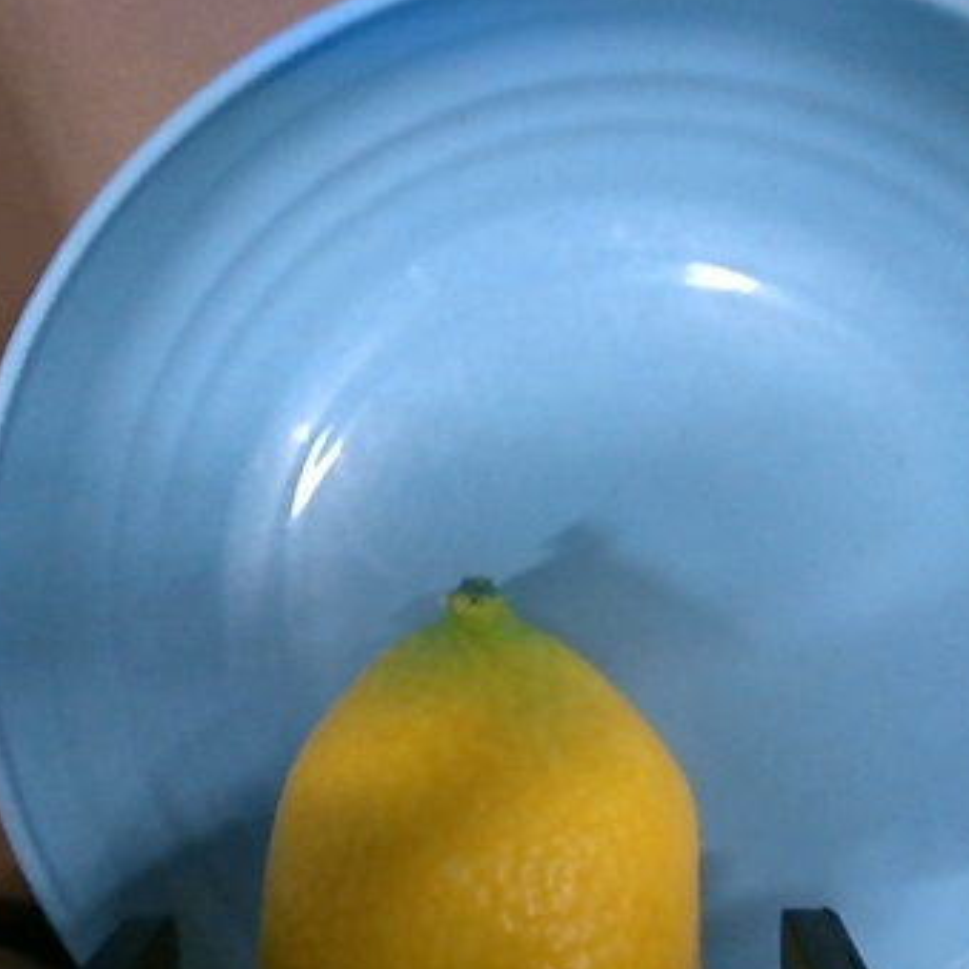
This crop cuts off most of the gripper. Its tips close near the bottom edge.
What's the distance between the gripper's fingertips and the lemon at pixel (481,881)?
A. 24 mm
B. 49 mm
B
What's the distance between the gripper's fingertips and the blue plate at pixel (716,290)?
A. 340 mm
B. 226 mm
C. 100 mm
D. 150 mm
C
